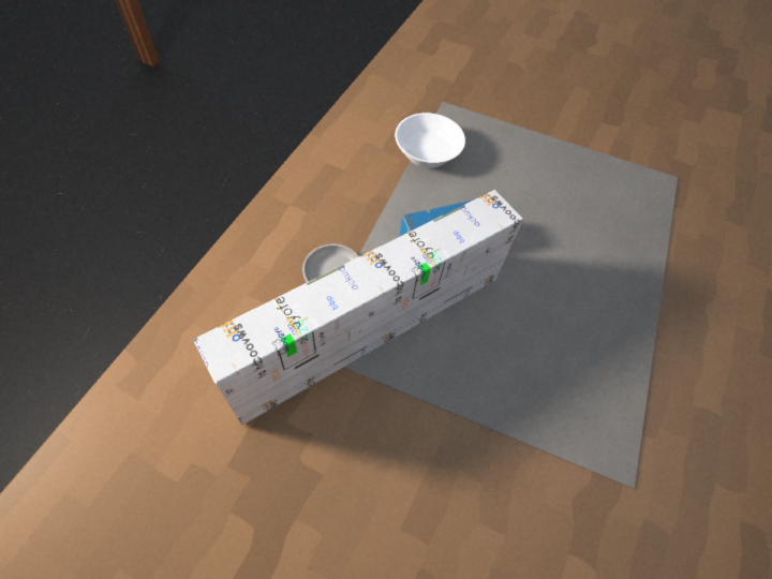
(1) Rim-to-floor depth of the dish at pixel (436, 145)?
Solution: 1.5 cm
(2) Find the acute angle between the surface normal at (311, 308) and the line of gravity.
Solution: 0 degrees
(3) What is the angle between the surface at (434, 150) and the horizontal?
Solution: 0 degrees
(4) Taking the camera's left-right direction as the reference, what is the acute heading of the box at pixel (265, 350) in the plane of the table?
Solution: 33 degrees
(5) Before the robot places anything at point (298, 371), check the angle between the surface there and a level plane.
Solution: 90 degrees
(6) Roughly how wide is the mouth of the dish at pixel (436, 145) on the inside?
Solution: 6.7 cm
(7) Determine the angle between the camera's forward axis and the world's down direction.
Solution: 31 degrees
